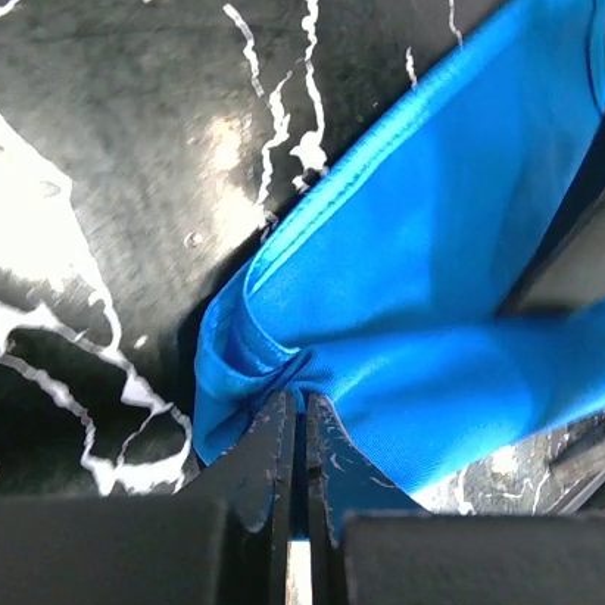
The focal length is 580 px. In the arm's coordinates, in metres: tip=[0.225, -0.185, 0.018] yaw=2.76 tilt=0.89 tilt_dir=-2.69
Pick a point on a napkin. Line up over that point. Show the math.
Napkin: at (458, 270)
Spot straight below the gripper: (305, 407)
Gap right in the picture ~ 0.069 m
Gap up in the picture ~ 0.030 m
Picture right, in the arm's axes = (cos(yaw), sin(yaw)) = (cos(2.76), sin(2.76)) = (-0.928, 0.372)
Picture up, in the arm's axes = (-sin(yaw), cos(yaw)) = (-0.372, -0.928)
Move = gap right * picture right + gap up * picture up = 0.069 * (-0.928, 0.372) + 0.030 * (-0.372, -0.928) = (-0.075, -0.002) m
Target = tip + move = (0.225, -0.185) + (-0.075, -0.002) = (0.150, -0.187) m
Length of the move = sqrt((-0.075)**2 + (-0.002)**2) = 0.075 m
Lined up before the move (within 0.02 m)? 0.075 >= 0.02, so no
